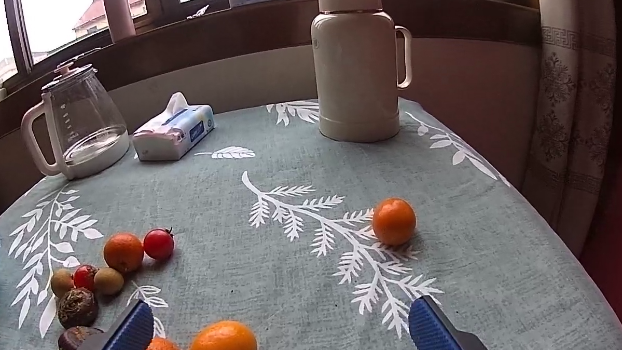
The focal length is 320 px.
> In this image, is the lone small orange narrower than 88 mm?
yep
